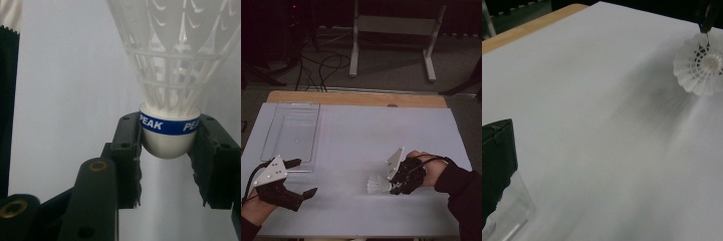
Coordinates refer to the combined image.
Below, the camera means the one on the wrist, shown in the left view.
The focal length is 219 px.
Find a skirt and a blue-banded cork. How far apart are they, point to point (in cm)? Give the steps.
Skirt: pixel (183, 55), depth ≈ 5.6 cm
Blue-banded cork: pixel (167, 132), depth ≈ 6.9 cm
Offset across the image ≈ 2.1 cm
Depth offset = 6.9 - 5.6 = 1.3 cm
Distance = √(offset across the image² + depth offset²) = √(2.1² + 1.3²) = 2.5 cm
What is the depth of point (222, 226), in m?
0.161
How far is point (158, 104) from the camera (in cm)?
6.7
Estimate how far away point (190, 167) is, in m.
0.163
